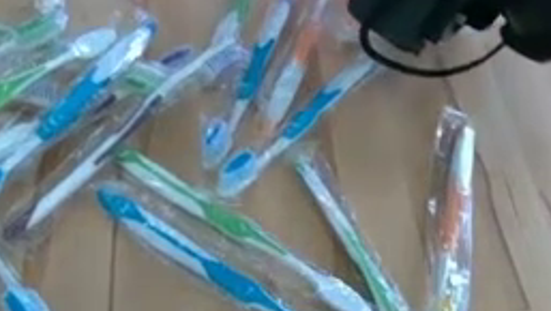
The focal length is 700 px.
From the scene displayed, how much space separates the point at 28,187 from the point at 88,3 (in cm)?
16.6

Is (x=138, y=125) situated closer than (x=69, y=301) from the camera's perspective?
No

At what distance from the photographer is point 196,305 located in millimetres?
348

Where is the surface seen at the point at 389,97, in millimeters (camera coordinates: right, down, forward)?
(77, -38, 480)

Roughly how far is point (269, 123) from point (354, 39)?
116 mm

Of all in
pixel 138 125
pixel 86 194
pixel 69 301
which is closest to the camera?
pixel 69 301

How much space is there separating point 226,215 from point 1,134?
0.417ft

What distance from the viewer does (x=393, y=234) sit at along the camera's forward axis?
402 mm

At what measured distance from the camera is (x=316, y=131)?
1.462 ft

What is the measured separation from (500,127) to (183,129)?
0.217m

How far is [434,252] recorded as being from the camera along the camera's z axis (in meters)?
0.398

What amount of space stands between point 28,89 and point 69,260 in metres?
0.112

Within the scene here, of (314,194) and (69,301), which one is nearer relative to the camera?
(69,301)

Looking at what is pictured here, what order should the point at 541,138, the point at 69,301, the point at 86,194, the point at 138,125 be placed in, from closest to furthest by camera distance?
1. the point at 69,301
2. the point at 86,194
3. the point at 138,125
4. the point at 541,138

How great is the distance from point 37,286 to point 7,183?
0.059 m

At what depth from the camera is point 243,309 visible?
0.348 m

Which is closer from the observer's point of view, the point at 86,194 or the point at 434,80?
the point at 86,194

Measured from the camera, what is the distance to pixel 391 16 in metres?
0.424

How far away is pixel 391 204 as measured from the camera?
0.416 metres

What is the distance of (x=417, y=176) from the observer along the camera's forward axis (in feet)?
1.431

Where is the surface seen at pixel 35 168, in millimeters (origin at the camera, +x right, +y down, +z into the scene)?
(-130, 7, 379)

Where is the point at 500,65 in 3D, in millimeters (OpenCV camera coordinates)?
(167, -66, 527)

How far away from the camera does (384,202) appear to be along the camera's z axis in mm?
417
